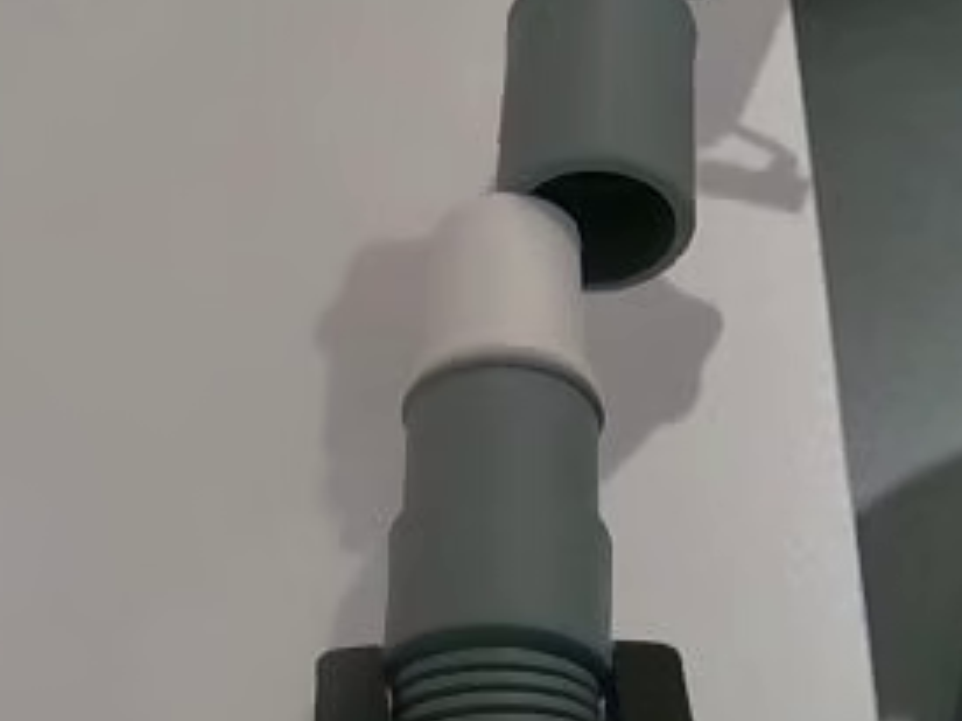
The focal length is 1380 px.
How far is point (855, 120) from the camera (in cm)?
112.5
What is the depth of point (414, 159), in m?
0.350
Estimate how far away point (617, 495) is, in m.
0.316
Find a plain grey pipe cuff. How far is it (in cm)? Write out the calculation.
Location: (596, 124)
Opposite edges: (501, 120), (690, 120)
Apparent size = 690 − 501 = 189 px
Real size ≈ 3.0 cm
Distance from the camera = focal length × real size / apparent size = 1380 × 3.0 / 189 = 21.9 cm
